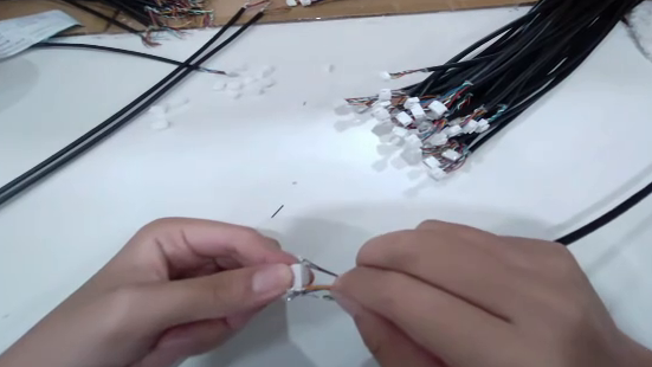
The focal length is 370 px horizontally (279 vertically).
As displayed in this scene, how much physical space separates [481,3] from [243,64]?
271mm

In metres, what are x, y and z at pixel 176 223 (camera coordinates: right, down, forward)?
(-0.067, 0.021, 0.197)

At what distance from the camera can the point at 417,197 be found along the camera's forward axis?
0.852 feet

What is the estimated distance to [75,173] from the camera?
0.978ft

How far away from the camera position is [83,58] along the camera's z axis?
35.4cm

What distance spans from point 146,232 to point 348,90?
196mm

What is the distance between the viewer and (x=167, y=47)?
0.350m

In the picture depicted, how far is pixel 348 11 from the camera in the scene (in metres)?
0.352

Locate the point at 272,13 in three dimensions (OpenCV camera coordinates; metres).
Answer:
(-0.061, -0.234, 0.359)

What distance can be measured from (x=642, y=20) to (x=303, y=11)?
0.351 metres

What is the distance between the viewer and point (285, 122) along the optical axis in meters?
0.300

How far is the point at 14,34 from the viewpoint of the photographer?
14.36 inches

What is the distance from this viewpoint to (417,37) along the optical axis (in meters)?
0.329

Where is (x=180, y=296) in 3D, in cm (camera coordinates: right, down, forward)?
(-5.0, 5.0, 16.5)

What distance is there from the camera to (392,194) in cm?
26.3
